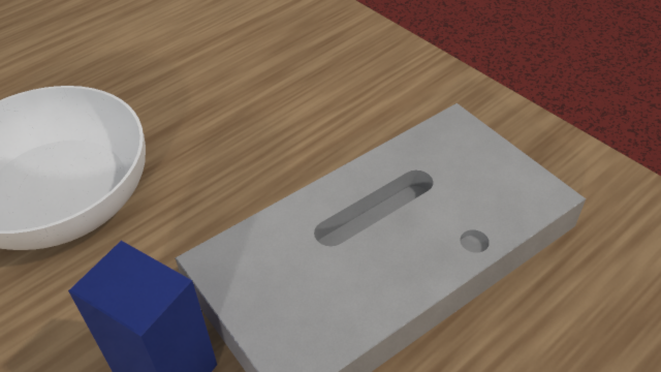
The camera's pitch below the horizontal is 48 degrees.
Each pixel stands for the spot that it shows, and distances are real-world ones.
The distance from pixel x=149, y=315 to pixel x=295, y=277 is 3.7 in.
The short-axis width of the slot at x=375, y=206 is 0.7 in.
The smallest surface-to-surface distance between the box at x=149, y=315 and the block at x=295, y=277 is 0.4 in.
